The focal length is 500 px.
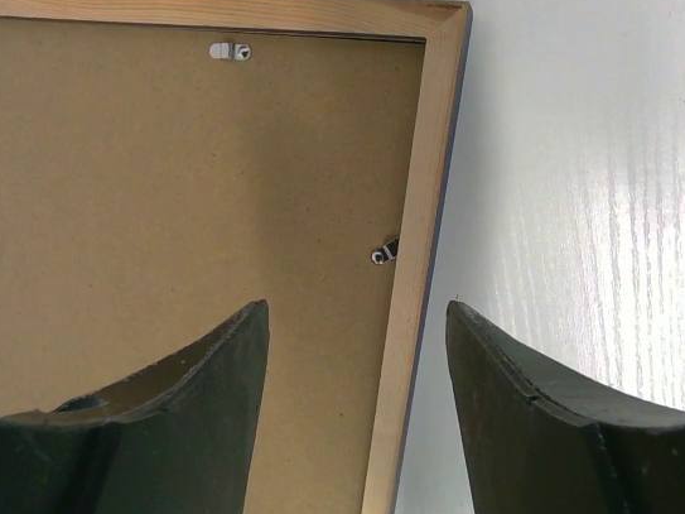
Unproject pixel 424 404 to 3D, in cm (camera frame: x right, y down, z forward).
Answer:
(4.2, 7.5, 25.4)

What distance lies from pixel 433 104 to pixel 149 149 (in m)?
0.17

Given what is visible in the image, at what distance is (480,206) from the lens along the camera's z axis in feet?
0.76

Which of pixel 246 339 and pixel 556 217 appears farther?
pixel 556 217

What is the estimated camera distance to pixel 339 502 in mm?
272

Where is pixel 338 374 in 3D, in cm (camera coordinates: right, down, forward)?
(-0.2, 6.0, 26.1)

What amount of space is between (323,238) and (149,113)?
0.402 feet

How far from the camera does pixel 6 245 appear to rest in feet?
1.08

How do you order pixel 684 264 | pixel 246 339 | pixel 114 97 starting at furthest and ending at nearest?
1. pixel 114 97
2. pixel 684 264
3. pixel 246 339

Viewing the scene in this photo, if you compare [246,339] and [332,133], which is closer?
[246,339]

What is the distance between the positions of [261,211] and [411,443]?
0.481ft

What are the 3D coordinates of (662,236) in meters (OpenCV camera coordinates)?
(0.136, -0.009, 0.203)

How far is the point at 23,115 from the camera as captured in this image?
1.006 ft

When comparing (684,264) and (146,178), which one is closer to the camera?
(684,264)

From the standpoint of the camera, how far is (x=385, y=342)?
236 millimetres

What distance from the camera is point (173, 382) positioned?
87mm

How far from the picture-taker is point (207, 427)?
3.58 inches

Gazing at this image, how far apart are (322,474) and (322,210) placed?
14.6cm

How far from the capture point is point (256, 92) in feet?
0.81

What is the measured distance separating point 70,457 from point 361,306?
8.08 inches

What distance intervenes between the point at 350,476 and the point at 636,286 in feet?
0.56

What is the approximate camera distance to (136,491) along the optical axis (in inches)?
2.51

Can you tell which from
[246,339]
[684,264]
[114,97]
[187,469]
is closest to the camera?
[187,469]
